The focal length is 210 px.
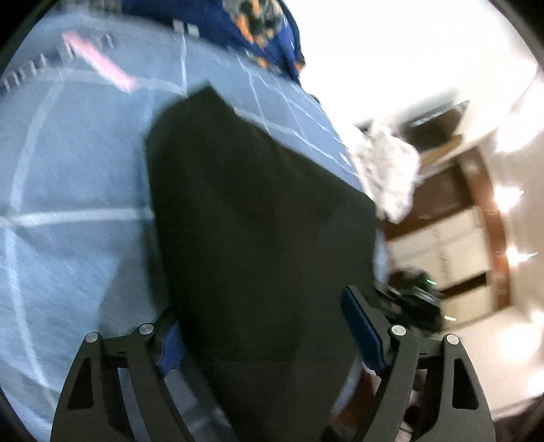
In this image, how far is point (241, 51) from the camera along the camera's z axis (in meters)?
0.278

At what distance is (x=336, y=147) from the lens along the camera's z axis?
1.745 ft

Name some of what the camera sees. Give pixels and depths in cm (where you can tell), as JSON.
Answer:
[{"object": "dark blue dog-print blanket", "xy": [269, 37]}, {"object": "blue grid bedspread", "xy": [75, 177]}, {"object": "white floral cloth", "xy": [388, 170], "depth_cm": 94.1}, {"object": "pink label", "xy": [99, 65]}]

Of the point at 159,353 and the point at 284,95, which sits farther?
the point at 284,95

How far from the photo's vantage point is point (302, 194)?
14.3 centimetres

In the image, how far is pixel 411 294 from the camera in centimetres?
25.7

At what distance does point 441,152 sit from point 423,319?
2487mm

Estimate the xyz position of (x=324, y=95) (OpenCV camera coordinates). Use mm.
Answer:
(215, -561, 719)

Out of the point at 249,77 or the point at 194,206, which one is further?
the point at 249,77

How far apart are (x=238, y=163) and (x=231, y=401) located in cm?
12.5

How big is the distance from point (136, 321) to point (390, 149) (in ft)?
3.978

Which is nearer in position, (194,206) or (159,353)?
(159,353)

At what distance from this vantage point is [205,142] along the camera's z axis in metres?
0.095

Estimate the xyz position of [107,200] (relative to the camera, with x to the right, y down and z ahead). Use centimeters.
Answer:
(-9.1, -1.6, 8.7)

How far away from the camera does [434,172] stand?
2.671 meters

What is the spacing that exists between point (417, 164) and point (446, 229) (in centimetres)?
265.8

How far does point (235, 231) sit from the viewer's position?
100 millimetres

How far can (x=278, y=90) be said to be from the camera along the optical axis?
35.8cm
